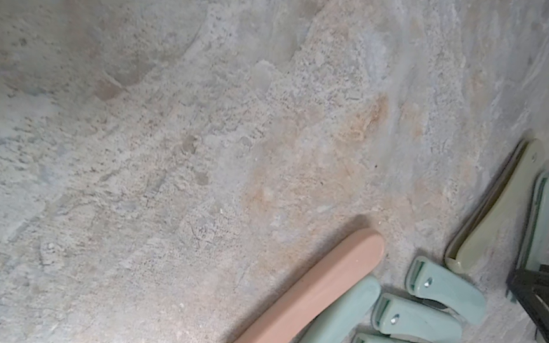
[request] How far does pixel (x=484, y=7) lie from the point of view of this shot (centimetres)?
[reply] 25.8
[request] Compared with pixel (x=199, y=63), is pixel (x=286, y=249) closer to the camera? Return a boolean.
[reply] False
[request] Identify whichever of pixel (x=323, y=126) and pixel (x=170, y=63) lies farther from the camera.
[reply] pixel (x=323, y=126)
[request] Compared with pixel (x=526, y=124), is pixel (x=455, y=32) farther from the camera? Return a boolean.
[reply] False
